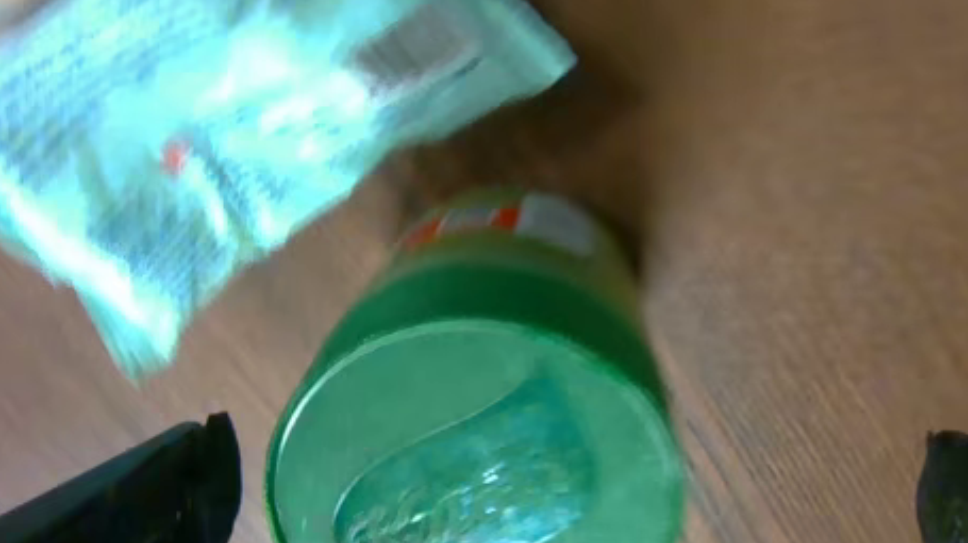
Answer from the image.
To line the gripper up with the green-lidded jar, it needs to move 1.3cm left.
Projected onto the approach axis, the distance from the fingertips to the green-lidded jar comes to 0.7cm.
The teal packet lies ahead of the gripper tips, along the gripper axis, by 6.2cm.
